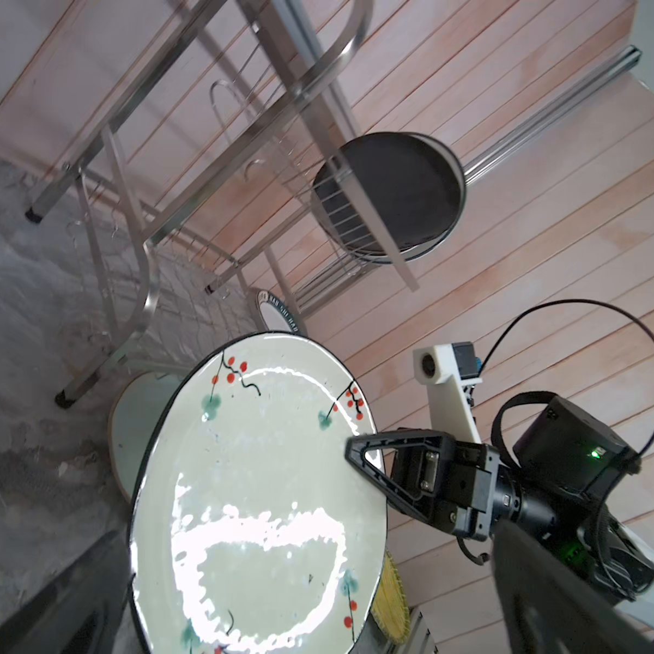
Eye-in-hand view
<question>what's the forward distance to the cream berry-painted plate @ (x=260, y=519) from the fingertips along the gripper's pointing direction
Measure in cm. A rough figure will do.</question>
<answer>That'd be 7 centimetres.</answer>
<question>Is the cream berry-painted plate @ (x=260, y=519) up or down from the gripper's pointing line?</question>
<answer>You'd move down.</answer>
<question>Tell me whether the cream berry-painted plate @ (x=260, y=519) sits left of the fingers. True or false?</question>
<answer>true</answer>
